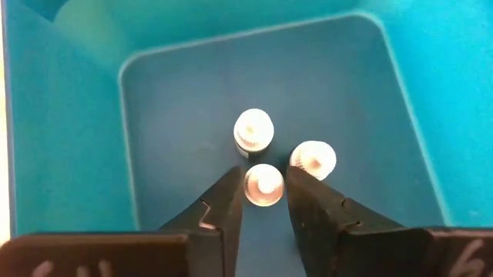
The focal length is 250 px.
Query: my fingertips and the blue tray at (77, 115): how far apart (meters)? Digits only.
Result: 0.090
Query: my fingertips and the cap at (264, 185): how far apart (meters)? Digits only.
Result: 0.011
